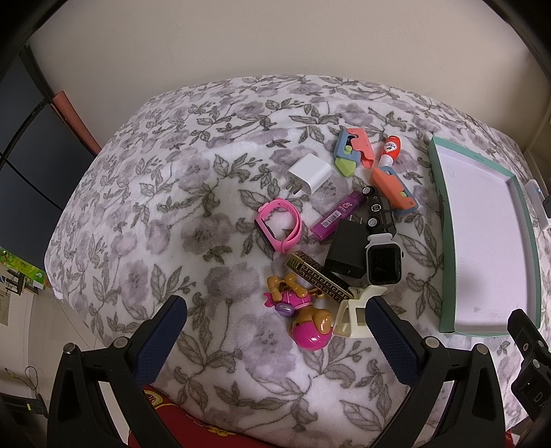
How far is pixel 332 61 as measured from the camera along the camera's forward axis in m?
0.382

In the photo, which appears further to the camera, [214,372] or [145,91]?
[145,91]

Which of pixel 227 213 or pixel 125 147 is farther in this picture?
pixel 125 147

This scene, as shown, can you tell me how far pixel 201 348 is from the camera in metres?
0.202

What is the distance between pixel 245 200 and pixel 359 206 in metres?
0.148

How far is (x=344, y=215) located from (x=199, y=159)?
0.240m

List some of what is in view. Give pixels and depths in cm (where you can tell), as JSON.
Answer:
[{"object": "white smartwatch", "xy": [382, 262], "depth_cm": 17.1}, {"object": "gold patterned lighter", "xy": [320, 279], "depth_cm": 19.8}, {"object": "pink band", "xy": [279, 229]}, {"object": "black toy car", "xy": [377, 214], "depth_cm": 20.4}, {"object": "black charger", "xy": [346, 255], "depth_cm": 19.5}, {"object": "purple lighter", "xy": [339, 215], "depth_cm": 23.3}]

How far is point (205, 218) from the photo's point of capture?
27.5cm

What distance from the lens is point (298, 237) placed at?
231mm

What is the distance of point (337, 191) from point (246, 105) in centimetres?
29.3

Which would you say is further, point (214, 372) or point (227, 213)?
point (227, 213)

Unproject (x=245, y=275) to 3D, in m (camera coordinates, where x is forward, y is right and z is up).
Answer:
(0.233, -0.033, -0.043)

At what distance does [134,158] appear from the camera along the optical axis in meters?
0.388

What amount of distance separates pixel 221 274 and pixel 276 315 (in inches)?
3.09

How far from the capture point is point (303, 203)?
26.1cm

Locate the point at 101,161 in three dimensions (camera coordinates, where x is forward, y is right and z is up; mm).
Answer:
(439, -510, 220)

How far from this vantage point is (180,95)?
1.638 ft

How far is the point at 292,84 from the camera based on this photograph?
404mm
